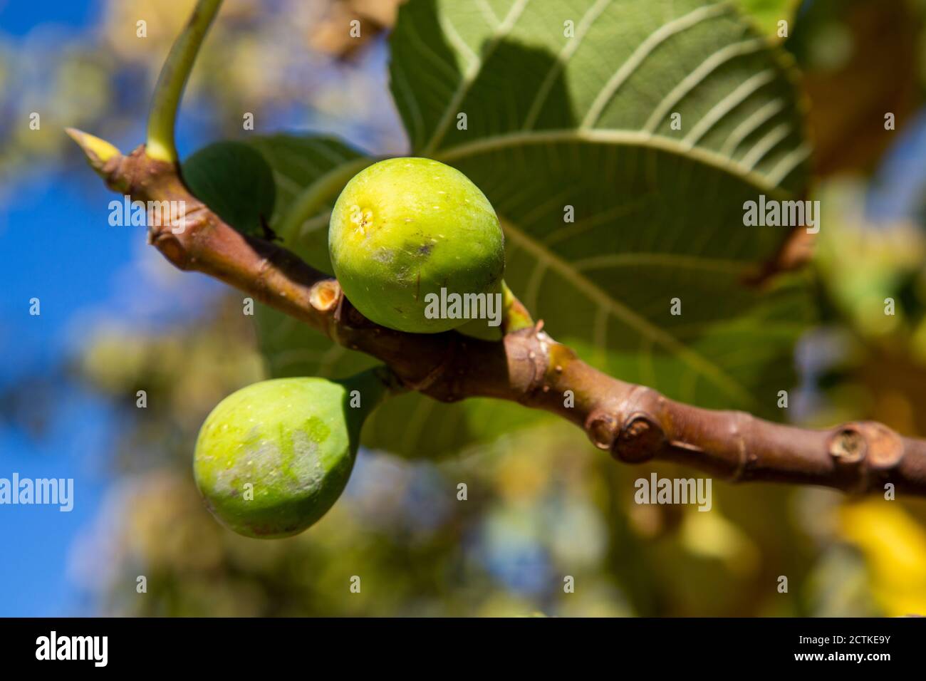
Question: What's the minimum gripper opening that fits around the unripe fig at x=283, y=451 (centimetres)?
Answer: 3.3

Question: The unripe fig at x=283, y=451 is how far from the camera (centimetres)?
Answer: 28.5

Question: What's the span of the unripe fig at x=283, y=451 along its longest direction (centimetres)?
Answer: 4.7

